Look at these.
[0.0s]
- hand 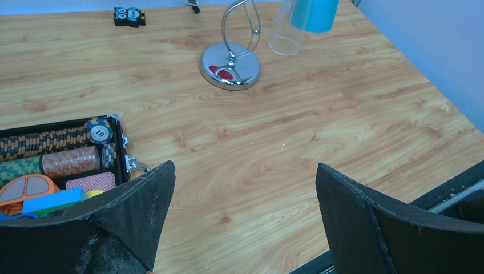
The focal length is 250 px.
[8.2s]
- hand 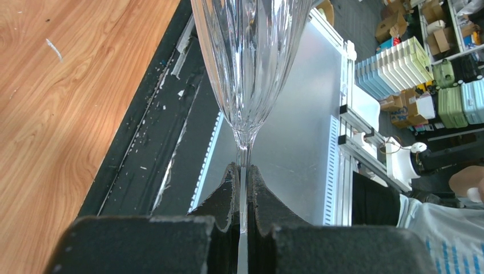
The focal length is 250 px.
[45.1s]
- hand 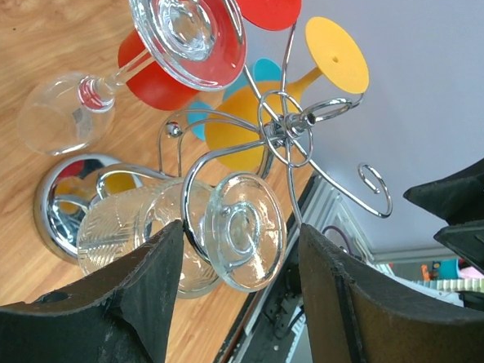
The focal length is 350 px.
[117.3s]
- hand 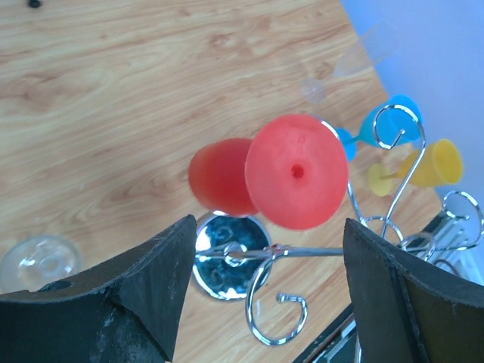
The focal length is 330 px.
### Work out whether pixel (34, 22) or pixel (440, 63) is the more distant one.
pixel (440, 63)

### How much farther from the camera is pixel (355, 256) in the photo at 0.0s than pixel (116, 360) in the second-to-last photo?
2.7 cm

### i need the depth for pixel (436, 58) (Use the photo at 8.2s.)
~359.6 cm

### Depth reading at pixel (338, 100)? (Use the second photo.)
~78.4 cm

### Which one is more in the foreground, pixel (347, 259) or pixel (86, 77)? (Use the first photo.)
pixel (347, 259)

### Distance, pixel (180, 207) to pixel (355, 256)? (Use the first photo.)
~35.1 cm

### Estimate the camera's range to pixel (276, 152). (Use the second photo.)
~54.8 cm

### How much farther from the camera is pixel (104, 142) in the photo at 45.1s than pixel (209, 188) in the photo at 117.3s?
18.6 cm

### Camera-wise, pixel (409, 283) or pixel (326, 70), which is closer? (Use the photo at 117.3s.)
pixel (409, 283)

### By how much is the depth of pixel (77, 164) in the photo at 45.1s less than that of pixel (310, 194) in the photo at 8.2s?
14.2 cm

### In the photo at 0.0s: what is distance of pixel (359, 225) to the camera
~9.3 cm

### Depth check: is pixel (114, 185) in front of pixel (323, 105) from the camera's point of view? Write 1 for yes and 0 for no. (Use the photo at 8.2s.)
1

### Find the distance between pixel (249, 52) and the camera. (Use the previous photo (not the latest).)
~77.6 cm

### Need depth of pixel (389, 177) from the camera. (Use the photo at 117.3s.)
~67.4 cm

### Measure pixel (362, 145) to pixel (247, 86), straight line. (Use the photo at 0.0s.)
~29.6 cm

